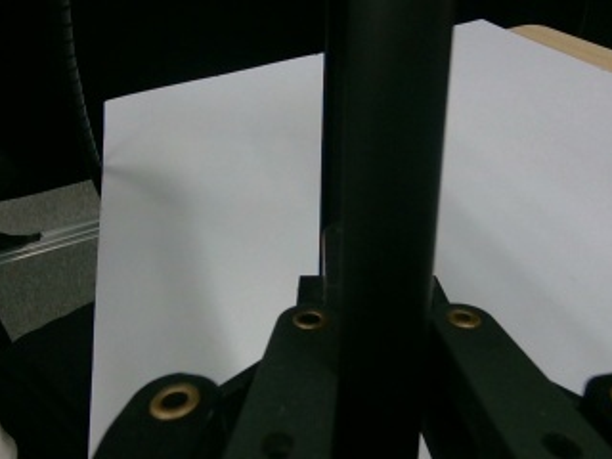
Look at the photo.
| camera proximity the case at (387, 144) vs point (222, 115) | the case at (387, 144) |
